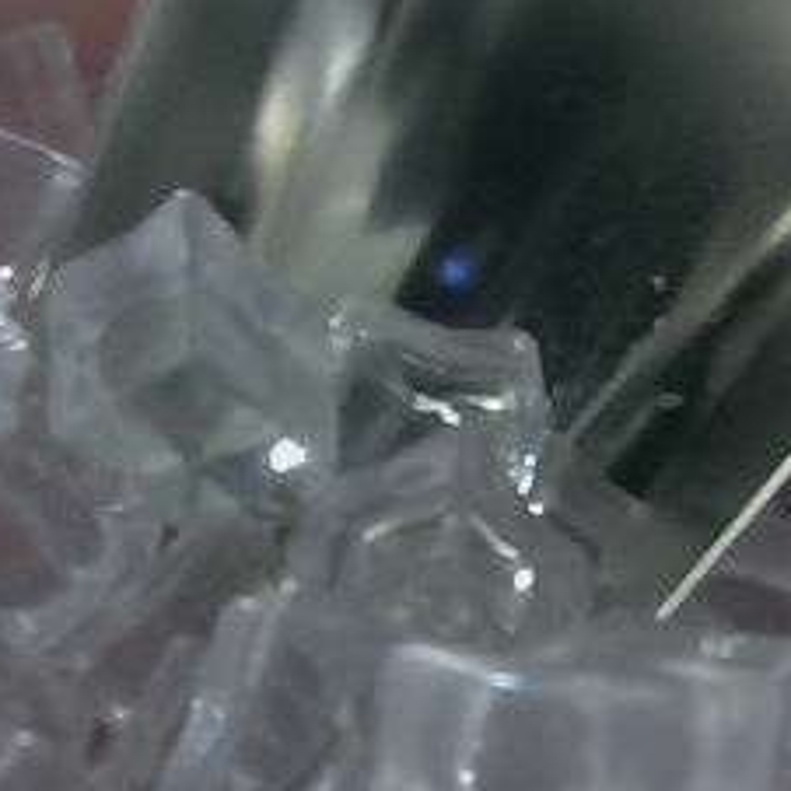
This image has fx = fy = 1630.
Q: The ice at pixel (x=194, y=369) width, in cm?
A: roughly 3.5 centimetres
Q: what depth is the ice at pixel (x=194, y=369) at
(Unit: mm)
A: Somewhere near 166 millimetres.
